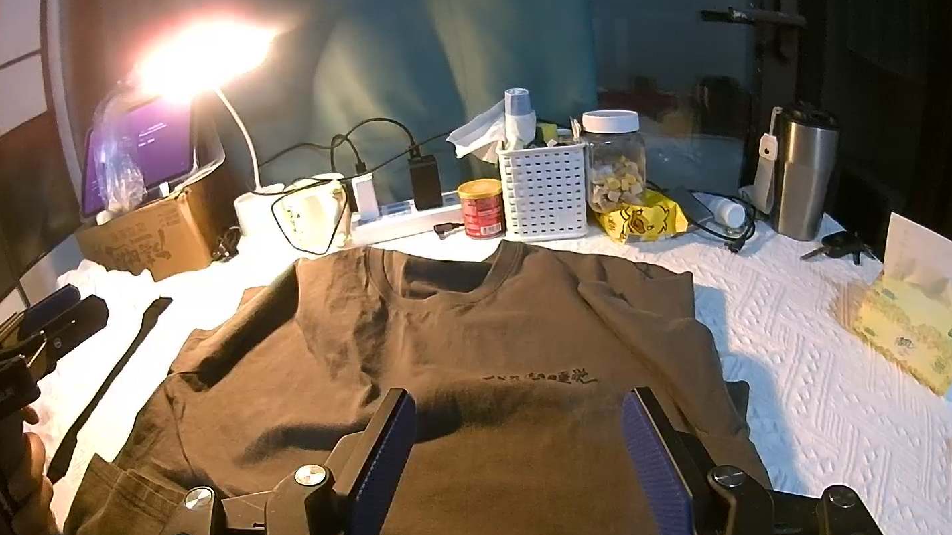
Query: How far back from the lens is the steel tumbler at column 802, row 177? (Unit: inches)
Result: 15.6 inches
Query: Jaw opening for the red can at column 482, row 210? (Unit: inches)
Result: 2.0 inches
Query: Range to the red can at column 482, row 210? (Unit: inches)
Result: 19.4 inches
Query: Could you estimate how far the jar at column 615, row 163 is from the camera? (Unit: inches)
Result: 17.3 inches
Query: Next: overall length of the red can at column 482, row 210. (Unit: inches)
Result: 2.9 inches
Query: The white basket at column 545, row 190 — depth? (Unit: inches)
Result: 18.1 inches
